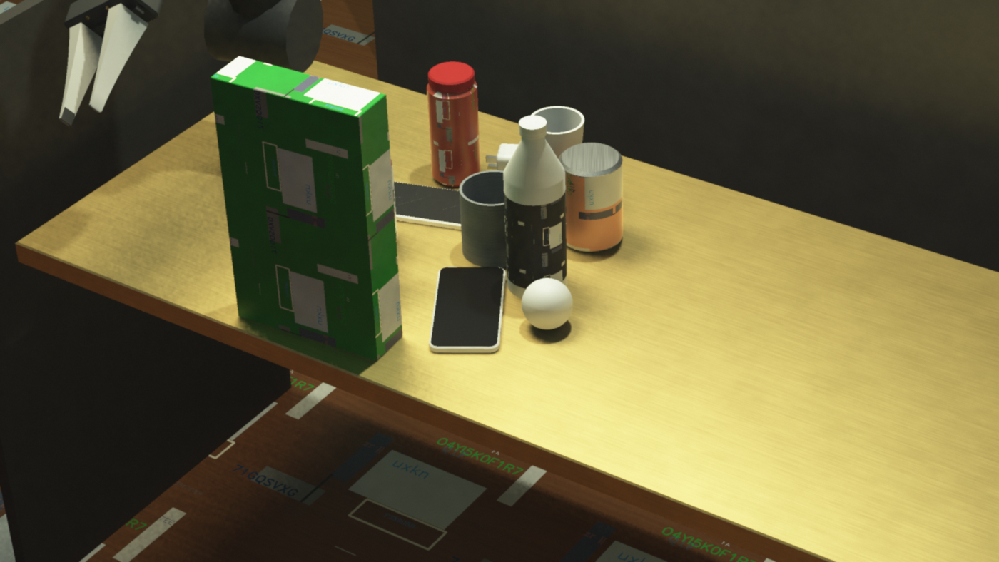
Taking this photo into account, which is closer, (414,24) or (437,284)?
(437,284)

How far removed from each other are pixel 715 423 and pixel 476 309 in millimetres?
327

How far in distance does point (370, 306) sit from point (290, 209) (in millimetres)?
135

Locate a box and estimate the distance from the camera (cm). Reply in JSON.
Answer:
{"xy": [309, 205], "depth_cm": 237.3}

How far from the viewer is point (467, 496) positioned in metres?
3.191

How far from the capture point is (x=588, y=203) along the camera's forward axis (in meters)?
2.565

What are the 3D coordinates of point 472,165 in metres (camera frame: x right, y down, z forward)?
(-0.033, -0.141, 2.725)

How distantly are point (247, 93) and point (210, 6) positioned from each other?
1.280 feet

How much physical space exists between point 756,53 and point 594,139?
31.6 centimetres

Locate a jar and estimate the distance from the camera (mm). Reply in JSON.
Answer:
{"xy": [453, 123], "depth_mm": 2682}

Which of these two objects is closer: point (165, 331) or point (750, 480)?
point (750, 480)

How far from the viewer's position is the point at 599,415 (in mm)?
2350

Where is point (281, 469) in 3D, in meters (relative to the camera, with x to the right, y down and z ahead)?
(-0.317, 0.275, 3.254)

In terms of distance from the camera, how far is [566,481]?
3210 mm

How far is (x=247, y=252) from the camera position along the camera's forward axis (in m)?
2.460

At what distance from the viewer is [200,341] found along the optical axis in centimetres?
318.6

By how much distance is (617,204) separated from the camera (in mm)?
2584

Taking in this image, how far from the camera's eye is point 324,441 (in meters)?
3.305
